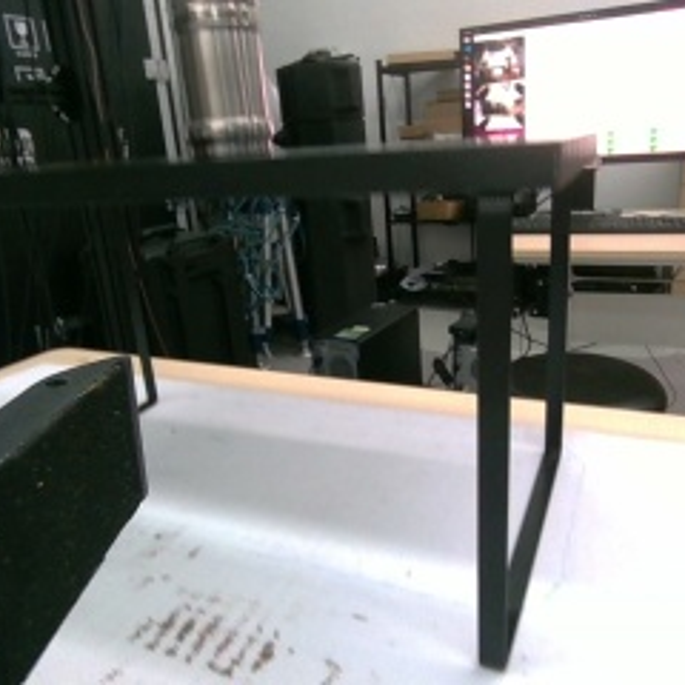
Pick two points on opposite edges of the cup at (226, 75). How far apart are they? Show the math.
Real size ~ 3.6 cm
Edges: (183, 81), (263, 71)
Size in pixels = sqrt((263 - 183)**2 + (81 - 71)**2) = 81 px
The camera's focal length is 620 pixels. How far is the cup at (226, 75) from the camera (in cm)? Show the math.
Distance = focal length * real size / size in pixels = 620 * 3.6 / 81 = 27.6 cm
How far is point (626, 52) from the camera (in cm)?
147.1
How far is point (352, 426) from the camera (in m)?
0.500
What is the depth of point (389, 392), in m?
0.590
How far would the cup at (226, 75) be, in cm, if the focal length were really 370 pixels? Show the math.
Distance = focal length * real size / size in pixels = 370 * 3.6 / 81 = 16.4 cm
